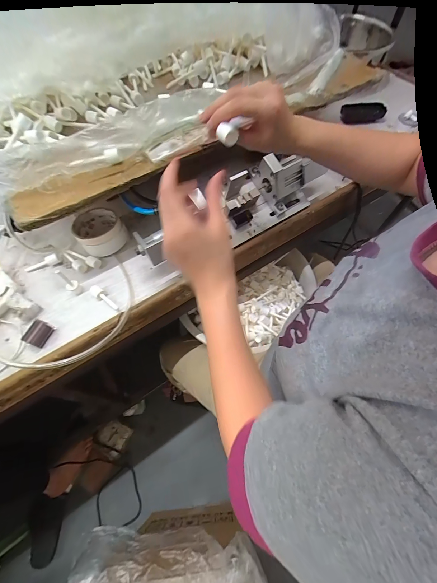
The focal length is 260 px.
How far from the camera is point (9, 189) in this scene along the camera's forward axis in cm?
36.6

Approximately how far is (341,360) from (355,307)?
0.04 metres

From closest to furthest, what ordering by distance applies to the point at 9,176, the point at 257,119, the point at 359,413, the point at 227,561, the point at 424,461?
the point at 424,461 → the point at 359,413 → the point at 257,119 → the point at 9,176 → the point at 227,561

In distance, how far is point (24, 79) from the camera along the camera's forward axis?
1.357 ft

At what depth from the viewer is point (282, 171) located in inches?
18.01

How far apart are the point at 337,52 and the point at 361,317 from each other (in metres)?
0.57

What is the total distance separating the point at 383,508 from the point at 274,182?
0.46 meters

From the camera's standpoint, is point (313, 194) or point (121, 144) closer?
point (121, 144)

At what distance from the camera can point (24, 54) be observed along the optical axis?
0.37m

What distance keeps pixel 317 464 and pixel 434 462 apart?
0.06 m

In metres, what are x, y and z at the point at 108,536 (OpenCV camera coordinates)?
(-0.245, 0.545, 0.569)

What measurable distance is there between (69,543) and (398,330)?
120.5 centimetres

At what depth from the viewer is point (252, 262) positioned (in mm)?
540

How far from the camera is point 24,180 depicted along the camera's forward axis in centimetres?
36.6

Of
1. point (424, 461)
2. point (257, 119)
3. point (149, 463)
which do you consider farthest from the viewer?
point (149, 463)

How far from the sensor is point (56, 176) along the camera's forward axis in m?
0.39

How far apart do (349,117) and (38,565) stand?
1.63 meters

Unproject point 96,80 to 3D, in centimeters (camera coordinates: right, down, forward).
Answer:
(-21.6, -37.4, 45.3)

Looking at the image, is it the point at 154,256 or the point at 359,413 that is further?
the point at 154,256

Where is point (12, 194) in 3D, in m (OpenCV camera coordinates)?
(-0.299, -0.142, 0.372)

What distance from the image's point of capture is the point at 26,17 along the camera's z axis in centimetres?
30.1

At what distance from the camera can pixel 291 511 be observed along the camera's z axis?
6.06 inches
